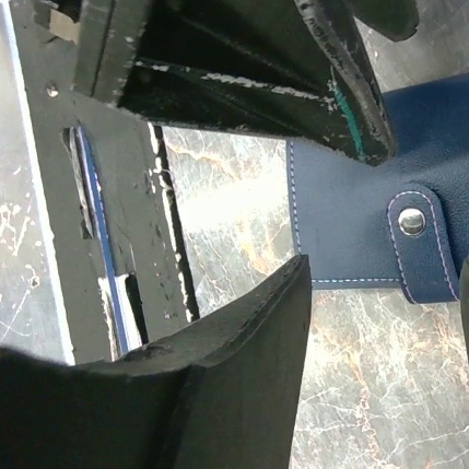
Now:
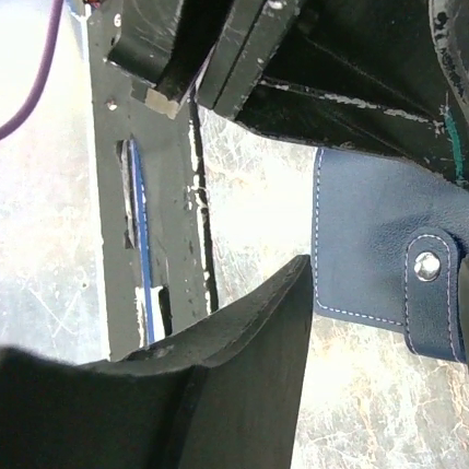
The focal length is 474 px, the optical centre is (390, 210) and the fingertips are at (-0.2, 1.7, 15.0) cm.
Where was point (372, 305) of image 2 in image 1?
[361, 268]
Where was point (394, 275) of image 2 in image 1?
[380, 235]
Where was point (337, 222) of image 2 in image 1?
[315, 194]
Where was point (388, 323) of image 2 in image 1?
[380, 281]
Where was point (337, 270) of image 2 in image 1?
[321, 241]
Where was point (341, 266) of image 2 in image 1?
[324, 235]
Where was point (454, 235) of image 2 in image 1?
[434, 189]
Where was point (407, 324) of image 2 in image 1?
[400, 278]
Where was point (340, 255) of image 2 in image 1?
[322, 224]
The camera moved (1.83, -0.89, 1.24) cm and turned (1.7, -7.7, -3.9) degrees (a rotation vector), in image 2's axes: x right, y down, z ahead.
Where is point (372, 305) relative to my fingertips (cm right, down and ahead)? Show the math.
Same point in image 1: (361, 268)
Lens distortion: small
Without the rotation = (361, 268) rotated by (-1.7, 7.7, 3.9) degrees = (420, 282)
Disparity in x = 420 − 372 = 48 px
Pixels from centre = 420 − 390 = 30 px
Depth = (focal length × move right − pixels from centre × move ahead) ÷ disparity = (474 × 1.83 − 30 × 1.24) ÷ 48 = (867.42 − 37.2) ÷ 48 = 830.22 ÷ 48 = 17.3 cm
Right of the camera = (x − centre x) × depth ÷ focal length = (372 − 390) × 17.3 ÷ 474 = -0.7 cm
Down from the camera = (y − centre y) × depth ÷ focal length = (305 − 210) × 17.3 ÷ 474 = 3.5 cm
From the fingertips = (right, down, depth) − fingertips = (-0.7, 3.5, 17.3) − (-0.2, 1.7, 15.0) = (-0.5, 1.8, 2.3) cm
Between the fingers? no
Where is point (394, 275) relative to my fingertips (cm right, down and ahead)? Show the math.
Same point in image 1: (380, 235)
Lens distortion: small
Without the rotation = (380, 235) rotated by (-1.7, 7.7, 3.9) degrees = (442, 251)
Disparity in x = 442 − 394 = 48 px
Pixels from centre = 442 − 390 = 52 px
Depth = (focal length × move right − pixels from centre × move ahead) ÷ disparity = (474 × 1.83 − 52 × 1.24) ÷ 48 = (867.42 − 64.48) ÷ 48 = 802.94 ÷ 48 = 16.7 cm
Right of the camera = (x − centre x) × depth ÷ focal length = (394 − 390) × 16.7 ÷ 474 = 0.1 cm
Down from the camera = (y − centre y) × depth ÷ focal length = (275 − 210) × 16.7 ÷ 474 = 2.3 cm
From the fingertips = (right, down, depth) − fingertips = (0.1, 2.3, 16.7) − (-0.2, 1.7, 15.0) = (0.3, 0.6, 1.7) cm
Between the fingers? maybe
